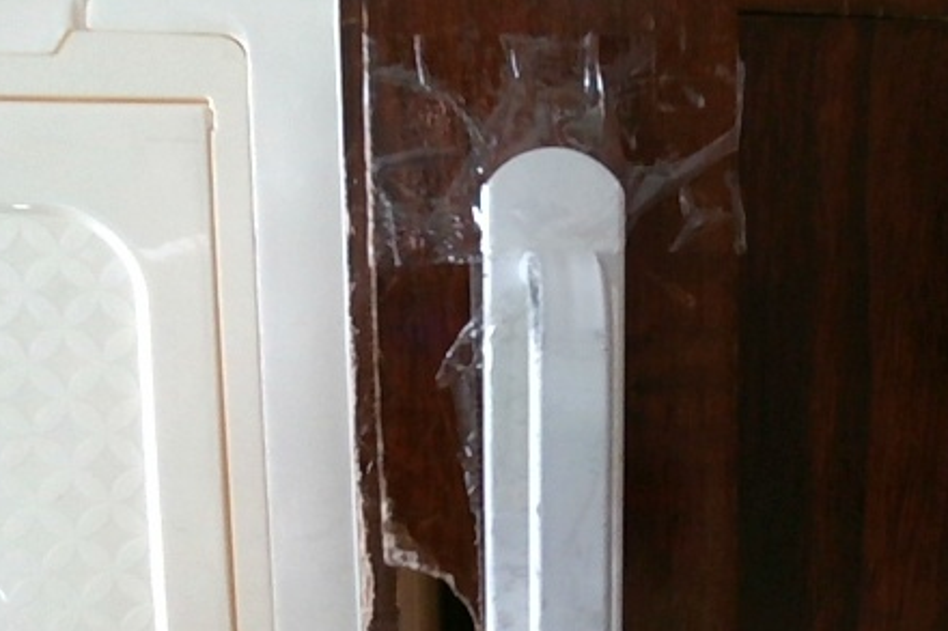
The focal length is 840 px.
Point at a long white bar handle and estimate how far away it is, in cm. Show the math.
Pixel: (554, 203)
Opposite edges: (485, 512), (619, 512)
Span in the image = 619 − 485 = 134 px
True span ≈ 2.5 cm
Depth = focal length × true span / span in the image = 840 × 2.5 / 134 = 15.7 cm
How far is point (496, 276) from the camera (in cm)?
15.4
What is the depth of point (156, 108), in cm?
24.4
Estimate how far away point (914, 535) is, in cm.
27.3
